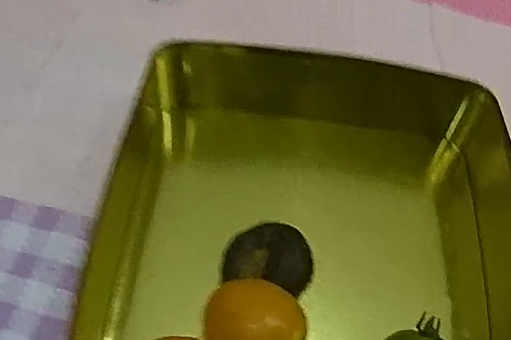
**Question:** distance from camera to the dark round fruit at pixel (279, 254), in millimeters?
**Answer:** ~200 mm

